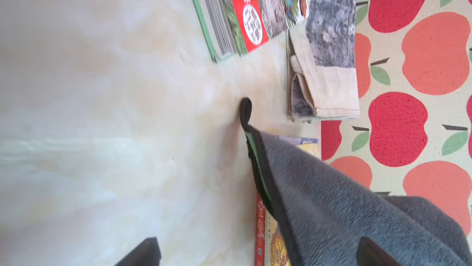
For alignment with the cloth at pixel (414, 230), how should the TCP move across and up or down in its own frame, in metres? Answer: right 0.118 metres, down 0.045 metres
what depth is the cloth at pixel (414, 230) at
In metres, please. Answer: about 0.154 metres
